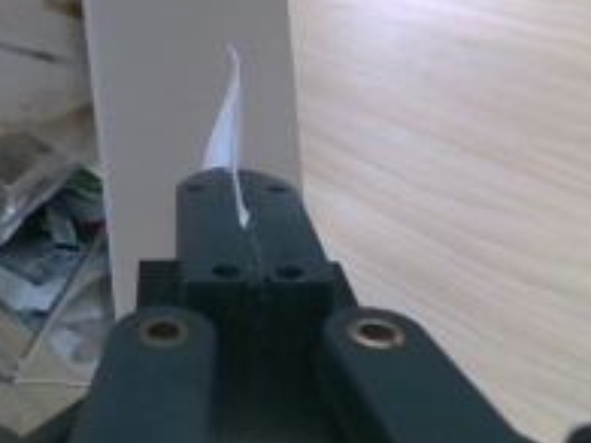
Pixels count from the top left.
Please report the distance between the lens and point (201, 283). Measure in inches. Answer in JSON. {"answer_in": 3.3}
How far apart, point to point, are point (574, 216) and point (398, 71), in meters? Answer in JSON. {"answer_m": 0.138}
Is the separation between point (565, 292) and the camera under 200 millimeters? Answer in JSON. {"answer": false}
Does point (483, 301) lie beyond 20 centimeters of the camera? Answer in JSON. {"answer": true}
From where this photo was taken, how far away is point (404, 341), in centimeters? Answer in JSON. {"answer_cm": 7.3}
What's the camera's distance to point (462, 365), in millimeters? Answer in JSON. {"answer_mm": 292}
